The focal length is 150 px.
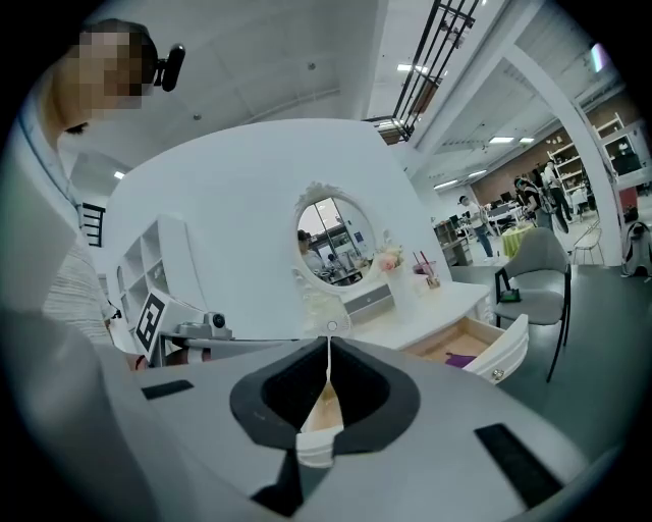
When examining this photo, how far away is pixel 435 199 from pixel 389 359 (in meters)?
5.27

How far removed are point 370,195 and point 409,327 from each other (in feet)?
2.60

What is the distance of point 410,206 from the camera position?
925 mm

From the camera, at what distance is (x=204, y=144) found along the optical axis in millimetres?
998

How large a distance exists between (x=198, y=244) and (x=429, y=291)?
1579 mm

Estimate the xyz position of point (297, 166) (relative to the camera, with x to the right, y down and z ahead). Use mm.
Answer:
(-213, -653, 953)

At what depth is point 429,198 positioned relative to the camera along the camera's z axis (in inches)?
151.37

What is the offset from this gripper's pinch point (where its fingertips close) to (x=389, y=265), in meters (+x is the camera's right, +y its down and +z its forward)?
(0.223, -0.038, 0.417)

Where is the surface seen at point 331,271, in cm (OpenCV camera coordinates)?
(1.8, 6.5, 95.3)

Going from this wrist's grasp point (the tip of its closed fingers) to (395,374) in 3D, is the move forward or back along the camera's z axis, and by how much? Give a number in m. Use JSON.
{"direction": "back", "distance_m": 0.049}

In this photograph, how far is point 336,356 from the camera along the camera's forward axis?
90mm

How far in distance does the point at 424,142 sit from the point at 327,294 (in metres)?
3.50

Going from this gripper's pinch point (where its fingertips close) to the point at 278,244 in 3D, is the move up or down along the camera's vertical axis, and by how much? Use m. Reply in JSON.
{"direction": "up", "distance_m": 0.159}

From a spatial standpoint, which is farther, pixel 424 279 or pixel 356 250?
pixel 356 250

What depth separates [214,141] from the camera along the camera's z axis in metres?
1.00

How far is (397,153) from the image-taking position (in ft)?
8.94

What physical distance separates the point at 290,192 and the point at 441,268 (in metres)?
1.12

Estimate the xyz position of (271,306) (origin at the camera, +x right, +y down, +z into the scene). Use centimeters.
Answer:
(-35.6, 28.0, 90.2)

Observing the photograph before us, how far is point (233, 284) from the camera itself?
0.92 metres

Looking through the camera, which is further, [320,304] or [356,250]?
[356,250]

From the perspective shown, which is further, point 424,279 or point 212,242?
point 212,242

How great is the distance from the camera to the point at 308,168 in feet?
3.12

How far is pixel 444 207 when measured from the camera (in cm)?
383.5

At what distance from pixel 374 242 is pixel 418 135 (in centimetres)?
310.5

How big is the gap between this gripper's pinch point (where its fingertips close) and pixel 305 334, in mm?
790
